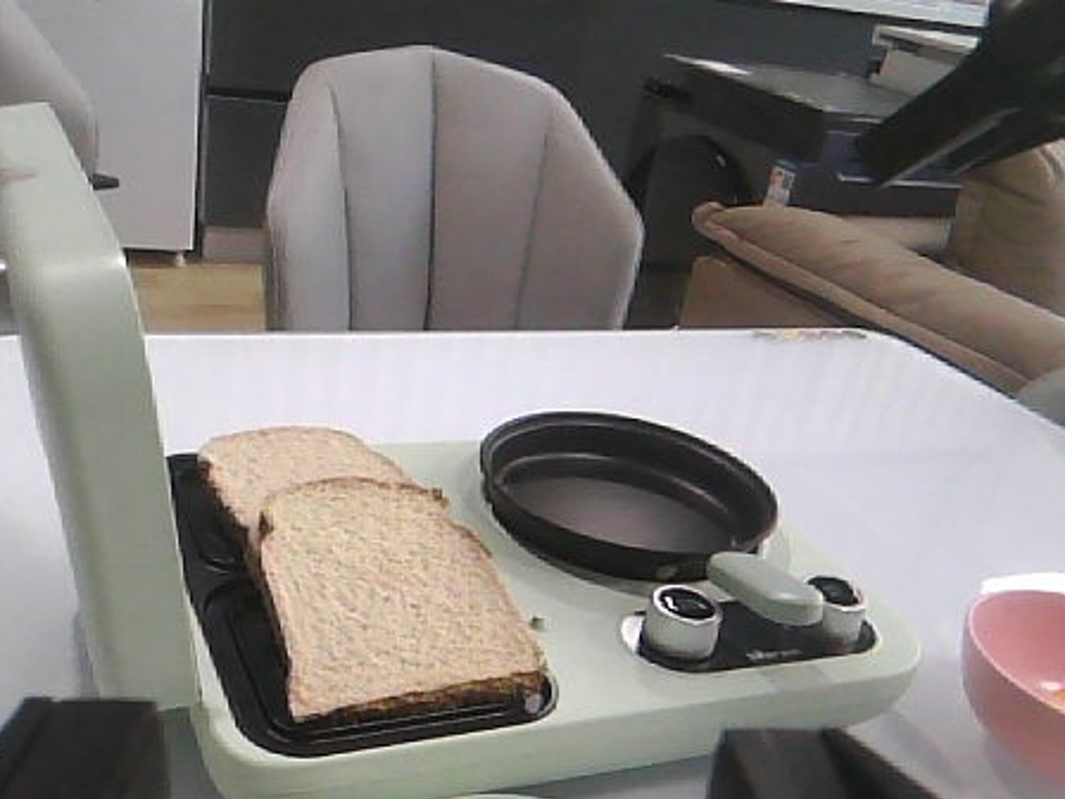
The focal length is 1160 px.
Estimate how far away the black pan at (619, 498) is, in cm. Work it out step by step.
Real size ≈ 15.6 cm
Edge pixels: (481, 462), (769, 534)
Apparent size = √((769 − 481)² + (534 − 462)²) = 297 px
Distance from the camera = focal length × real size / apparent size = 1160 × 15.6 / 297 = 60.9 cm
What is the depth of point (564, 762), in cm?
48.9
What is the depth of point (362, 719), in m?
0.457
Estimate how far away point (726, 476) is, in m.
0.676
